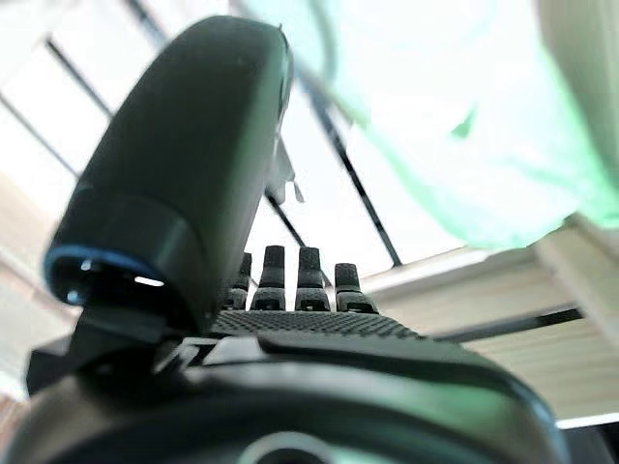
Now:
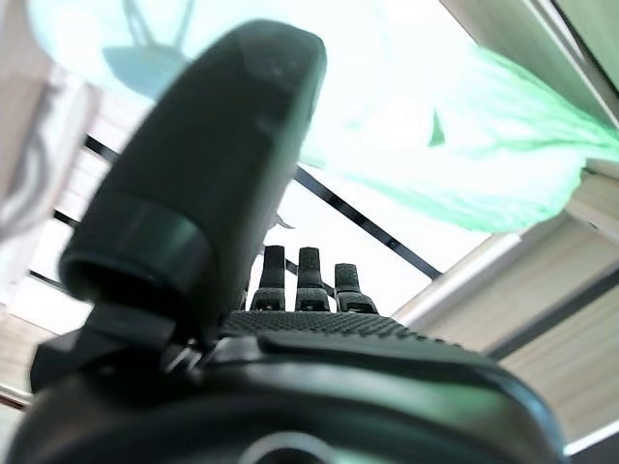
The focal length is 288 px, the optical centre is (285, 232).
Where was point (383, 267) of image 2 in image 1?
[358, 237]
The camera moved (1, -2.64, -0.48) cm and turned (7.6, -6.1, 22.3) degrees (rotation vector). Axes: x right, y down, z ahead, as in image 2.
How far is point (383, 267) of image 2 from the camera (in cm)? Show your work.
Match in image 1: (358, 237)
Lens distortion: small
Without the rotation = (358, 237) rotated by (-7.6, 6.1, -22.3) degrees = (395, 240)
Disparity in y = 240 - 267 = -27 px
Pixels from centre = 240 - 232 = 8 px
Depth = (focal length * move down - pixels from centre * move ahead) / disparity = (288 * (-2.64) - 8 * (-0.48)) / (-27) = (-760.32 - (-3.84)) / (-27) = -756.48 / (-27) = 28.0 cm
